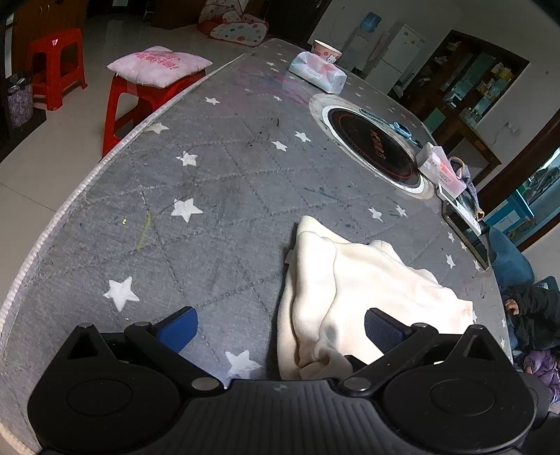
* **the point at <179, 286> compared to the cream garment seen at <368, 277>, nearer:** point at <179, 286>
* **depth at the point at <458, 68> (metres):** 2.75
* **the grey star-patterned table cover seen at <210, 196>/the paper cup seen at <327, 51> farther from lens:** paper cup
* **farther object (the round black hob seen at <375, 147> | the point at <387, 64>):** point at <387, 64>
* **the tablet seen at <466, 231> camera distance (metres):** 0.43
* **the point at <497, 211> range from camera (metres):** 2.29
